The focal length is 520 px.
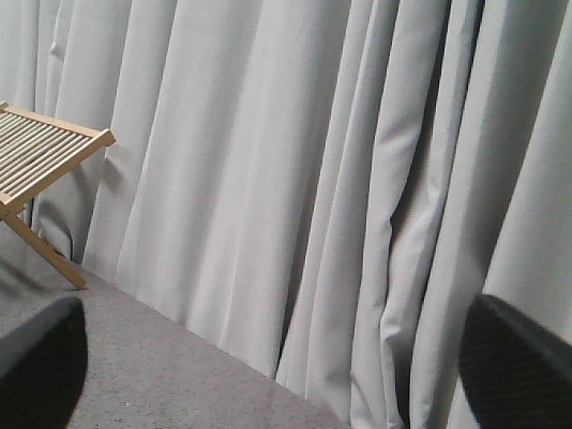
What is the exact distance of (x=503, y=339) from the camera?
0.096 m

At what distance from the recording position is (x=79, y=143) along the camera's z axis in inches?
33.53

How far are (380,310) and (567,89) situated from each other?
28.9 centimetres

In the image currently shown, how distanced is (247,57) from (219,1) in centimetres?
9.1

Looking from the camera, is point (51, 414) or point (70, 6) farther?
point (70, 6)

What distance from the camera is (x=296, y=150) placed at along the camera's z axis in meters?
0.690

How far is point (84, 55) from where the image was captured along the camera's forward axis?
3.158ft

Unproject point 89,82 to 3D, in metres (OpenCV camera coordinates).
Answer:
(-0.366, -0.245, 0.968)

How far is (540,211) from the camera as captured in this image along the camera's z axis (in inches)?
19.61

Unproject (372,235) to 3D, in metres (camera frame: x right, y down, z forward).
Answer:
(0.097, 0.024, 0.591)

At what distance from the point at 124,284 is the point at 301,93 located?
472 millimetres

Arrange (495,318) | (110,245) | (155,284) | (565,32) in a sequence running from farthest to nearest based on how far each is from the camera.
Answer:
(110,245)
(155,284)
(565,32)
(495,318)

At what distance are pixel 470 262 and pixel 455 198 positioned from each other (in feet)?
0.220

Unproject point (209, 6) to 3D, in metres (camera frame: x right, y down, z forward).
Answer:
(-0.115, -0.311, 0.774)

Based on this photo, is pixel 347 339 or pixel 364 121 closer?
pixel 364 121

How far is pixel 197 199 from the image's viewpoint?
0.820 m

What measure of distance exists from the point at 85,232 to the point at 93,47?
1.135 ft

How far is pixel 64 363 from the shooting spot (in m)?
0.091

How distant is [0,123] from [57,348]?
112.0 centimetres

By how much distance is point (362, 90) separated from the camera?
593 millimetres

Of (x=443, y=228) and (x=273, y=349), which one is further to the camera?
(x=273, y=349)

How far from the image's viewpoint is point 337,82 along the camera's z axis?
0.627 m

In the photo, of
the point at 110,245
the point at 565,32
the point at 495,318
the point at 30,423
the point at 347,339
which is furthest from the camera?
the point at 110,245
